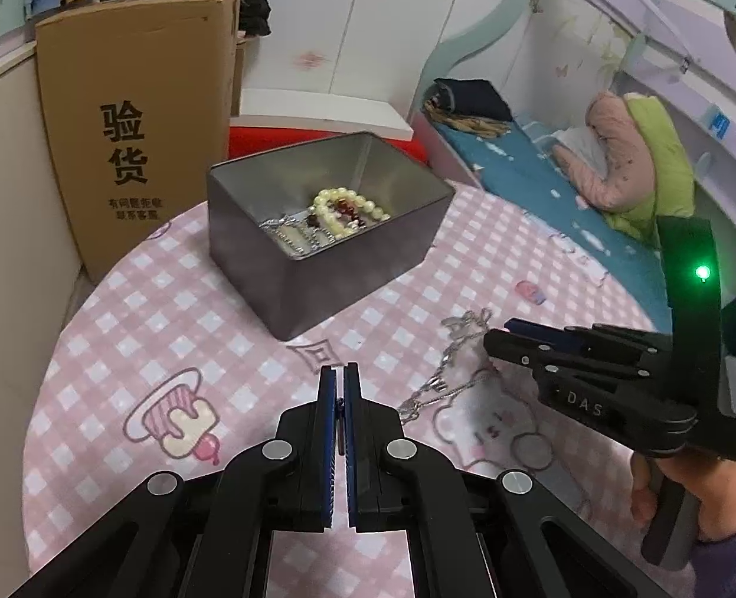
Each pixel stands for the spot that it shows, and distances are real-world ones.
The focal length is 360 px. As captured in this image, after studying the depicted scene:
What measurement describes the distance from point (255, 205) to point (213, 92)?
57.6 cm

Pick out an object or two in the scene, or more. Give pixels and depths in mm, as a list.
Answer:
- open metal tin (320, 228): 266 mm

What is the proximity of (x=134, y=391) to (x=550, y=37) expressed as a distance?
1981mm

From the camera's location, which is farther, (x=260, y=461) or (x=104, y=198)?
(x=104, y=198)

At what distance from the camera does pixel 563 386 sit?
14.8 centimetres

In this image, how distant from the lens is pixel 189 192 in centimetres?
79.8

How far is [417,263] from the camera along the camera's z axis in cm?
28.2

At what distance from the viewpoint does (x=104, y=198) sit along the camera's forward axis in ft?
2.366

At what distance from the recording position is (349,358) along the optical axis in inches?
8.45

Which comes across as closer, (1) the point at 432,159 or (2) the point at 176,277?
(2) the point at 176,277

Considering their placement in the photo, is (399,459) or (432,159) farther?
(432,159)

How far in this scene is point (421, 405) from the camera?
20.7cm

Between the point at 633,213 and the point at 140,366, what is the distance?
1.616 meters

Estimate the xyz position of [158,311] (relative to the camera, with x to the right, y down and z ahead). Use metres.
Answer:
(-0.128, 0.008, 0.197)

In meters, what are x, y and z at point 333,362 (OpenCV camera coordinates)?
(-0.020, 0.037, 0.211)

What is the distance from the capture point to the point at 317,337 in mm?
218

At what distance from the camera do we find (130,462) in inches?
5.43

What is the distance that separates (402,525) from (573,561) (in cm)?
3.8
